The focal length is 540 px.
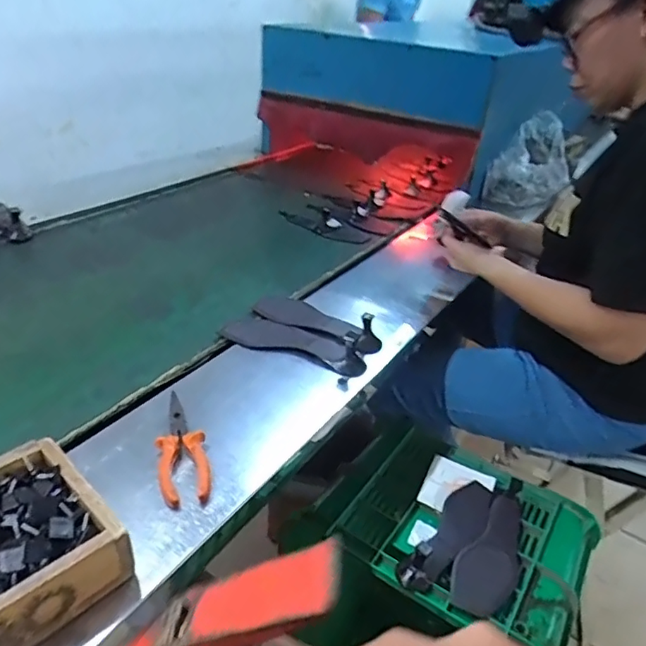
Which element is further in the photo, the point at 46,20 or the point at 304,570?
the point at 46,20

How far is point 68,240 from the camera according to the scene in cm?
106.5

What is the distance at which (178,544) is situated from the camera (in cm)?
51.5

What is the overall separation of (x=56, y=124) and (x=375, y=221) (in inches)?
59.28

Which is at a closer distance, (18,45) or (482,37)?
(18,45)

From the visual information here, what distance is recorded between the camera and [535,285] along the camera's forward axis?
2.627ft

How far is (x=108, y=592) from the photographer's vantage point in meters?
0.458

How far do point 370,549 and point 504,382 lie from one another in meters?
0.327

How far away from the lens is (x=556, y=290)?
0.777 meters

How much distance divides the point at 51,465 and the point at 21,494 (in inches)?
1.57

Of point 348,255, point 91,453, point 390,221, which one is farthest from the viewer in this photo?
point 390,221

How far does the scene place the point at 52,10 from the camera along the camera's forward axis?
188.4 centimetres

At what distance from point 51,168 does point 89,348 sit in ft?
5.568

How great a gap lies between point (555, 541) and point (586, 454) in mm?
151

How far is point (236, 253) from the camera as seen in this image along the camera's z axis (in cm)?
106.0

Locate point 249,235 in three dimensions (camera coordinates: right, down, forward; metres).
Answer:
(-0.157, -0.186, 1.150)

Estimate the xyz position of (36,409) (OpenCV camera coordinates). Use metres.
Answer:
(-0.347, 0.104, 0.653)

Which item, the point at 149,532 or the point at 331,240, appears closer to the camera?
the point at 149,532

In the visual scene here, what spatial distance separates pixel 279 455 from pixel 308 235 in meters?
0.640

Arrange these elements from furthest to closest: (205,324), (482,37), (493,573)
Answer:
(482,37) → (205,324) → (493,573)

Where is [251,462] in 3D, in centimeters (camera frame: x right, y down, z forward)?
(-8.1, 15.8, 60.8)

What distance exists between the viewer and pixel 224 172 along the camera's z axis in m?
1.459

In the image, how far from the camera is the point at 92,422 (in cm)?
65.0
